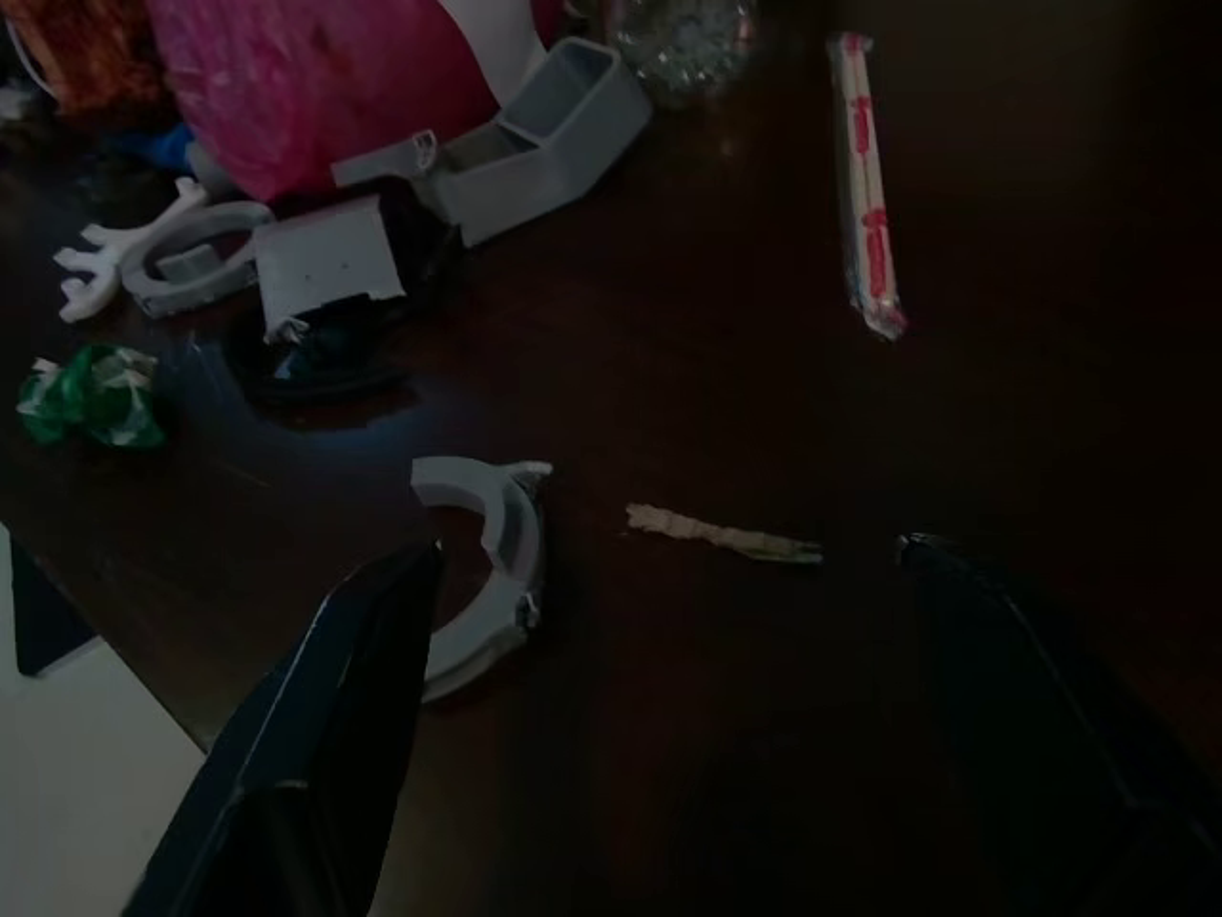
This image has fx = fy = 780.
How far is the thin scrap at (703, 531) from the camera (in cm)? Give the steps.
Physical size ≈ 4.9 cm
Edge pixels: (629, 515), (822, 559)
Size in the image = √((822 − 629)² + (559 − 515)²) = 198 px
Distance from the camera = focal length × physical size ÷ size in the image = 780 × 4.9 ÷ 198 = 19.3 cm
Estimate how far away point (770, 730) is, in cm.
15.3
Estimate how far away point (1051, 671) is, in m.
0.075
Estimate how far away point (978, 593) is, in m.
0.089
